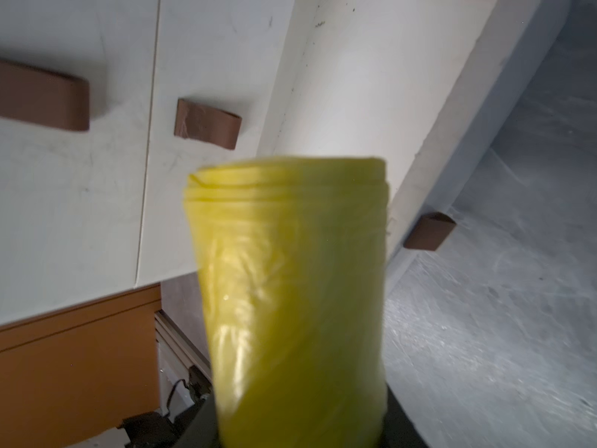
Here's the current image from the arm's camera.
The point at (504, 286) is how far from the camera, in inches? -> roughly 6.4 inches
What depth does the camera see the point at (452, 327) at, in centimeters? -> roughly 18.6 centimeters
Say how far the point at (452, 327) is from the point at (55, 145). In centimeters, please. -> roughly 26.4 centimeters
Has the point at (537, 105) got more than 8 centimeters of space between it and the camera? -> yes
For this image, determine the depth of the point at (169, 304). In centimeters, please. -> roughly 56.0 centimeters
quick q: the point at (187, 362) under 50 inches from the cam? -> yes
